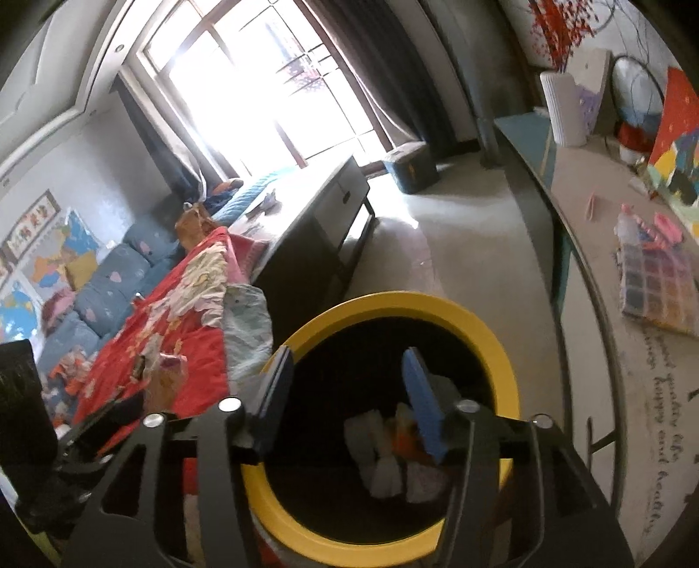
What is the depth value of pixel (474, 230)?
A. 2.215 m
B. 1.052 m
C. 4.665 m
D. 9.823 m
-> B.
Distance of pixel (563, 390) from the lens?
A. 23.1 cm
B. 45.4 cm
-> B.
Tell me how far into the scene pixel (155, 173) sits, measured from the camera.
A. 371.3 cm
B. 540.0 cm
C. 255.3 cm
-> C.
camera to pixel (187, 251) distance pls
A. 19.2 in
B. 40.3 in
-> B.
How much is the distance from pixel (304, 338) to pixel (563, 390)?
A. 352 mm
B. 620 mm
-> B.
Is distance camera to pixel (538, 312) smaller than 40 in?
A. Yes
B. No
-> A.
